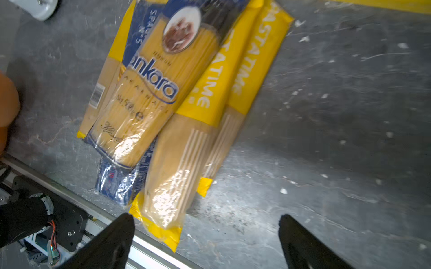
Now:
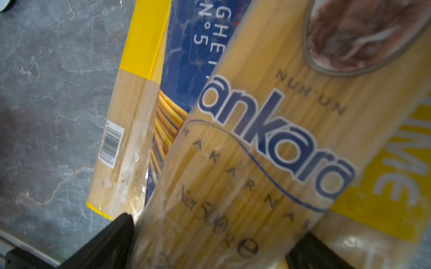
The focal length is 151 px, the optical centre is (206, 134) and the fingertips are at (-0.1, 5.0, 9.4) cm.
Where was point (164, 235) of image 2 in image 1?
[109, 114]
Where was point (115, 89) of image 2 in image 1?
[103, 67]
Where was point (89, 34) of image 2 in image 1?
[95, 38]
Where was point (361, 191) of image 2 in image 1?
[193, 105]
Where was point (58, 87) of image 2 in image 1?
[71, 67]
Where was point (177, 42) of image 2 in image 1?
[129, 41]
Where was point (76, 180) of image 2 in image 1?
[72, 126]
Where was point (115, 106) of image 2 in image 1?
[102, 75]
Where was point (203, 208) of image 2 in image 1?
[125, 101]
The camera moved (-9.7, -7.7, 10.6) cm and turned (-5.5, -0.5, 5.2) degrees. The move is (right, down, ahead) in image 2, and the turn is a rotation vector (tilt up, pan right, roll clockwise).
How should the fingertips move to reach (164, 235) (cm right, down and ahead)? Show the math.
Same point in image 1: (109, 114)
Lens distortion: small
With the camera's turn undone = (109, 114) rotated by (5.5, 0.5, -5.2) degrees = (107, 108)
Parallax in y = 108 - 235 = -127 px
Pixels from centre = 108 - 134 = -26 px
Depth = (focal length * move down - pixels from centre * move ahead) / parallax = (151 * (-7.7) - (-26) * 10.6) / (-127) = (-1162.7 - (-275.6)) / (-127) = -887.1 / (-127) = 7.0 cm
Right of the camera ≈ -1.9 cm
Down from the camera ≈ 4.4 cm
From the fingertips = (right, down, depth) - fingertips = (-1.9, 4.4, 7.0) - (-0.1, 5.0, 9.4) = (-1.8, -0.6, -2.4) cm
Would closing now pinch that exact spot? maybe
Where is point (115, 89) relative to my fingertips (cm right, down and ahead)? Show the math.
Same point in image 1: (103, 67)
Lens distortion: small, but non-square pixels can throw off triangulation
Estimated depth ≈ 14.3 cm
Right of the camera ≈ -8.6 cm
Down from the camera ≈ -4.0 cm
From the fingertips = (right, down, depth) - fingertips = (-8.6, -4.0, 14.3) - (-0.1, 5.0, 9.4) = (-8.5, -9.0, 4.9) cm
Would closing now pinch that exact spot? no
